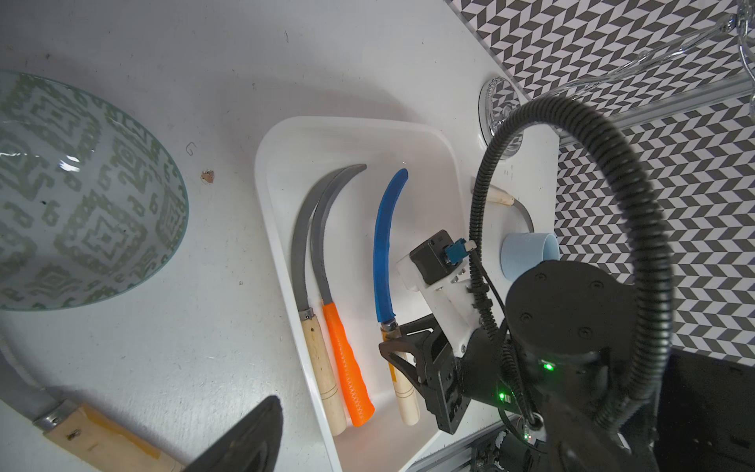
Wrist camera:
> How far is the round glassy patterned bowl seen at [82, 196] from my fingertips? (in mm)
251 millimeters in a straight line.
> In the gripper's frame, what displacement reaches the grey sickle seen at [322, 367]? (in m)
Using the gripper's own axes, the move from the fingertips to the grey sickle seen at [322, 367] is 0.082 meters to the left, 0.153 meters down and 0.143 meters forward.
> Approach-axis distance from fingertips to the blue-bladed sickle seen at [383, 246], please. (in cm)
Estimated 19.9 centimeters.
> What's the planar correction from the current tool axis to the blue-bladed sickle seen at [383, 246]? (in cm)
The sideways and vertical offset from the gripper's axis to the blue-bladed sickle seen at [383, 246] is 1.3 centimeters to the left and 4.0 centimeters down.
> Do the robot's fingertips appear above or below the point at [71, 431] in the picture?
The robot's fingertips appear above the point at [71, 431] in the picture.
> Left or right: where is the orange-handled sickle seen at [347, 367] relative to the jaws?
Looks like left.
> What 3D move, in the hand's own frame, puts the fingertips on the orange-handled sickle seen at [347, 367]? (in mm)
It's 59 millimeters to the left, 175 millimeters down and 162 millimeters forward in the gripper's frame.
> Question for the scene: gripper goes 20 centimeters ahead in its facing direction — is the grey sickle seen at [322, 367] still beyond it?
no
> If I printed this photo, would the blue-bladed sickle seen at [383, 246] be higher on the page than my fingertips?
Yes.
